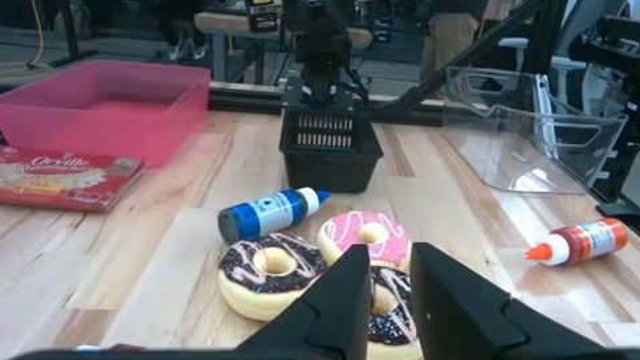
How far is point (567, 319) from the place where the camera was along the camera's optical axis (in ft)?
1.061

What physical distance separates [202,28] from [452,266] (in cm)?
204.9

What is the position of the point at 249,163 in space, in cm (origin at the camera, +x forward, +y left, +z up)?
(55.9, 8.8, 2.1)

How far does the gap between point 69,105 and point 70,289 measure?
1.309 feet

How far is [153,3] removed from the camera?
14.723ft

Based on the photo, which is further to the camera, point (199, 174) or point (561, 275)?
point (199, 174)

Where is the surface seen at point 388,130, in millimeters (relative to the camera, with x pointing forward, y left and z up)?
(713, -116, 83)

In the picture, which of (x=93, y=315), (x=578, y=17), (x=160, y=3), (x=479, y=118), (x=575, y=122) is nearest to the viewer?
(x=93, y=315)

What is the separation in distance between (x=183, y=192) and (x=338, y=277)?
422mm

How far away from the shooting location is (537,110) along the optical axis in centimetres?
69.6

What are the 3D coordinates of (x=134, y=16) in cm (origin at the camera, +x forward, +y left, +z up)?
(456.1, 189.2, 167.8)

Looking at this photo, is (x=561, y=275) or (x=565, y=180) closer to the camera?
(x=561, y=275)

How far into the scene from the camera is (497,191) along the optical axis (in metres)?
0.532

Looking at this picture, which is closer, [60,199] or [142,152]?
[60,199]

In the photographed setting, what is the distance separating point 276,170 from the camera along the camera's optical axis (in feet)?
1.781

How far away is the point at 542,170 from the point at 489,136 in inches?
3.31

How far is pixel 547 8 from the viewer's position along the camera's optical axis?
0.664 meters

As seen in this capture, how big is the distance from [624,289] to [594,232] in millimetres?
57

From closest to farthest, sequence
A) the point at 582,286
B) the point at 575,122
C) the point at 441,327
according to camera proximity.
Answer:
the point at 441,327 < the point at 582,286 < the point at 575,122

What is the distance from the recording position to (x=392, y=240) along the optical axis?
36.2cm

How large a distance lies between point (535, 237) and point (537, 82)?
37.5cm

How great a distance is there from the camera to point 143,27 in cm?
461.4

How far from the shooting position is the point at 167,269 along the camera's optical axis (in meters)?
0.359
